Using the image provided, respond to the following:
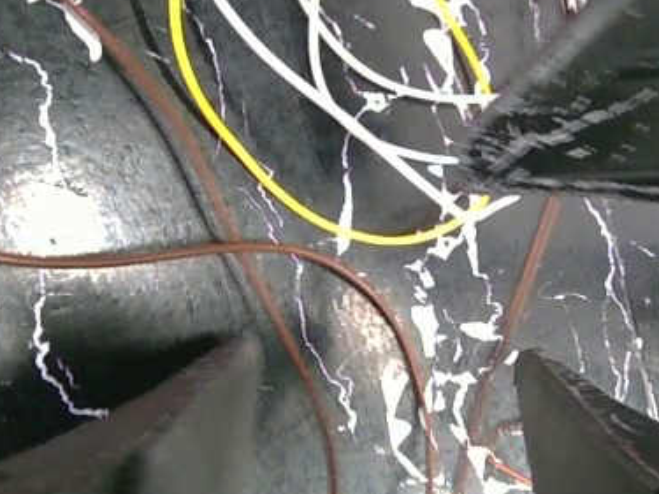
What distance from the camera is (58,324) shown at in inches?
5.33

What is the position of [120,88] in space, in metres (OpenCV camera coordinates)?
(-0.041, -0.031, 0.141)

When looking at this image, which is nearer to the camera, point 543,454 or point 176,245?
point 543,454

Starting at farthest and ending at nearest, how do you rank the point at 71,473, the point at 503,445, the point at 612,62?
the point at 503,445 > the point at 612,62 > the point at 71,473

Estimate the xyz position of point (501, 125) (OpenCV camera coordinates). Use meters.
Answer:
(0.032, -0.022, 0.125)

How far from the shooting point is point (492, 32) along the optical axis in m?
0.194

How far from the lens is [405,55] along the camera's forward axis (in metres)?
0.178

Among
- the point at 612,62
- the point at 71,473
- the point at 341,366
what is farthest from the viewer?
the point at 341,366

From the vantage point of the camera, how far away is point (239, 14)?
0.506 ft

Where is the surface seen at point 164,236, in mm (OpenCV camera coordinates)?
(-34, -2, 146)

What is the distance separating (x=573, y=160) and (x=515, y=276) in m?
0.083

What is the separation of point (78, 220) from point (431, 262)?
89 millimetres

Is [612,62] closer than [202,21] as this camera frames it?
Yes

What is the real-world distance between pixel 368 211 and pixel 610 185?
66 mm

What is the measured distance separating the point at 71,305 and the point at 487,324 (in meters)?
0.112

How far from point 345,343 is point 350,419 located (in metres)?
0.019

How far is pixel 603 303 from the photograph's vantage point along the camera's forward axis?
0.223 metres

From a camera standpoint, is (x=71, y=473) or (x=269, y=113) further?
(x=269, y=113)

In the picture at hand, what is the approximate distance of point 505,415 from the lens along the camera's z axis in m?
0.199

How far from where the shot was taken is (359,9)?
6.71 inches

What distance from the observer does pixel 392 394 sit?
177 mm

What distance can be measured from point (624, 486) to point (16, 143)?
117 mm

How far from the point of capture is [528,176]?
0.127 metres
